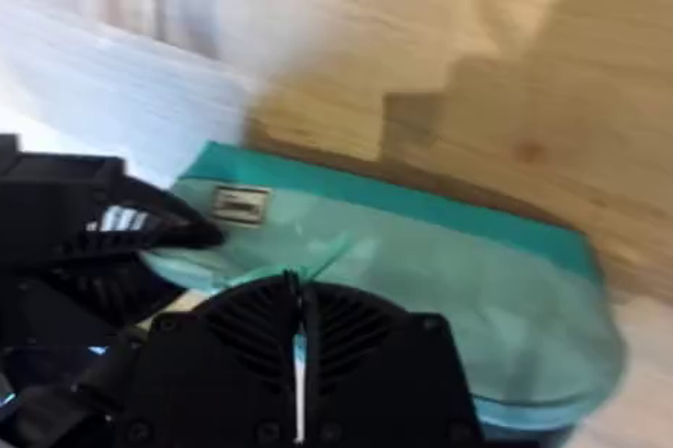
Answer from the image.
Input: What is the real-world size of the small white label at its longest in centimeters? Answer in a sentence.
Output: I'd guess 2.8 cm.
